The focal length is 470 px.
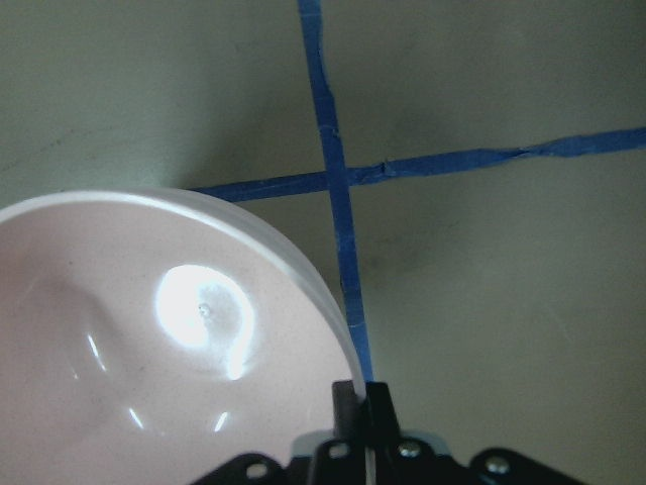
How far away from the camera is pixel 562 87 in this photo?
8.36 inches

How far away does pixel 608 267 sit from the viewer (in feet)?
0.783

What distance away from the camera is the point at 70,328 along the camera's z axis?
19.5 centimetres

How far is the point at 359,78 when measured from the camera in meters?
0.216

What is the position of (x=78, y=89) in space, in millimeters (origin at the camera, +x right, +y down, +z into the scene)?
(-122, -73, 226)

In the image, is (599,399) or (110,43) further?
(599,399)

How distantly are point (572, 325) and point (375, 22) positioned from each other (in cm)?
18.6

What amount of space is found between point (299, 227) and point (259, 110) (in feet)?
0.201

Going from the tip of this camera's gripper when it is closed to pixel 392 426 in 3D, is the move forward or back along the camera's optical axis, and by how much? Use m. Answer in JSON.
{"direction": "back", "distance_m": 0.033}

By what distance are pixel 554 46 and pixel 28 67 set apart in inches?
9.70

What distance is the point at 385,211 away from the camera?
0.776 feet

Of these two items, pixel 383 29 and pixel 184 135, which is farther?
pixel 184 135

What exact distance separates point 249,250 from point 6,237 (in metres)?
0.085

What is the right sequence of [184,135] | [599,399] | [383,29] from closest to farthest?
[383,29] < [184,135] < [599,399]

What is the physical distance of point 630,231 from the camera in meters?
0.232

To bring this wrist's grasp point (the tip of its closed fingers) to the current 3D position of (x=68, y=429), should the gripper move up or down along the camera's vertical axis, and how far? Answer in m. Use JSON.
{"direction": "down", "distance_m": 0.019}

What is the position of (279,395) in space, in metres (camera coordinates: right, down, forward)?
(-0.022, 0.069, 0.206)

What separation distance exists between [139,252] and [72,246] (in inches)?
0.98

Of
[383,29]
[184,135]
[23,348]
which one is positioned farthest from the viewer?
[184,135]

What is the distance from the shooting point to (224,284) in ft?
0.679

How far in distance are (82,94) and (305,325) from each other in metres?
0.157

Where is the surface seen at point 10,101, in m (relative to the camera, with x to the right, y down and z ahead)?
(-0.158, -0.068, 0.230)

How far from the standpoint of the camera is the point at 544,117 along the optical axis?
217 millimetres

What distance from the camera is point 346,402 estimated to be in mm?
141

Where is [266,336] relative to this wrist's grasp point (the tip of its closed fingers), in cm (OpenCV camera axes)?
(-3.9, -1.6, 4.9)

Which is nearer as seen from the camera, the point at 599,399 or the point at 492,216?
the point at 492,216

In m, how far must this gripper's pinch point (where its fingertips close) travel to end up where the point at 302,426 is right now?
0.047
